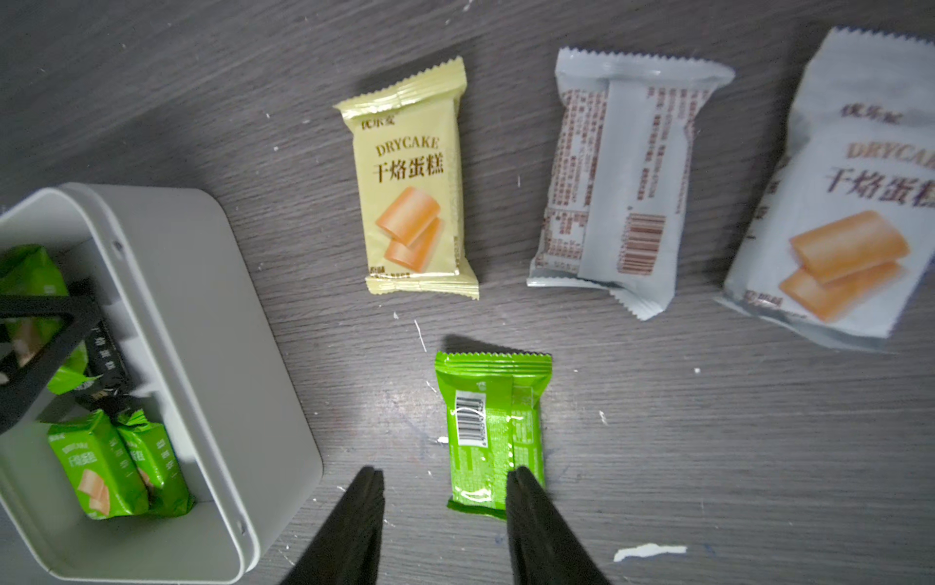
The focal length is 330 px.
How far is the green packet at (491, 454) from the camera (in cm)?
16.0
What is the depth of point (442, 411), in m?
0.176
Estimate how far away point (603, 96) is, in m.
0.113
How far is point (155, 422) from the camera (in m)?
0.225
